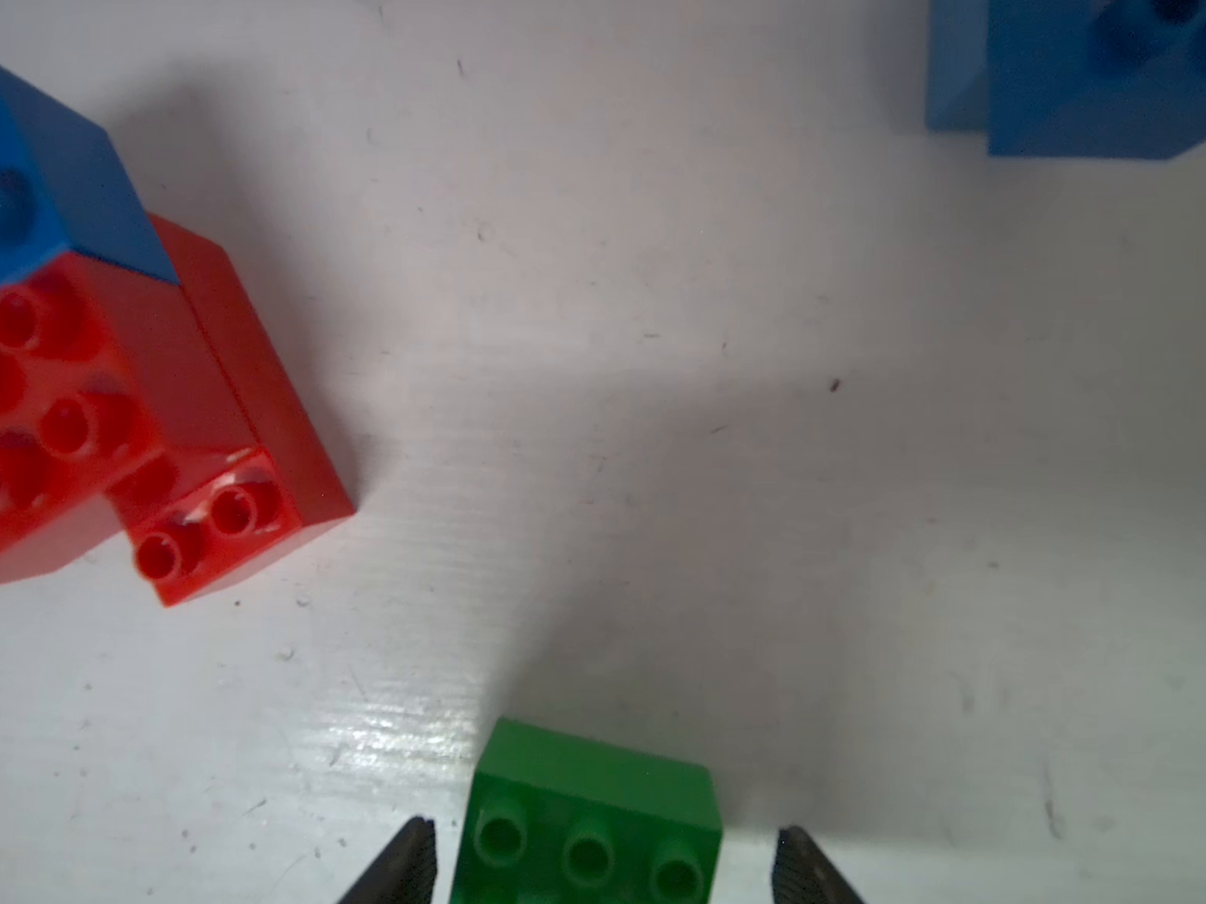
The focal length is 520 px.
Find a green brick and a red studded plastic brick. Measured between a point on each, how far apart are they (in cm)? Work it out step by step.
Green brick: at (592, 834), depth ≈ 8.6 cm
Red studded plastic brick: at (69, 392), depth ≈ 7.2 cm
Offset in the image plane ≈ 9.9 cm
Depth offset = 8.6 − 7.2 = 1.4 cm
Straight-line distance = √(offset in the image plane² + depth offset²) = √(9.9² + 1.4²) = 10.0 cm
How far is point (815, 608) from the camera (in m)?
0.11
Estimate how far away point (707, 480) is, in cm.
10.6
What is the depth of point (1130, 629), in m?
0.11
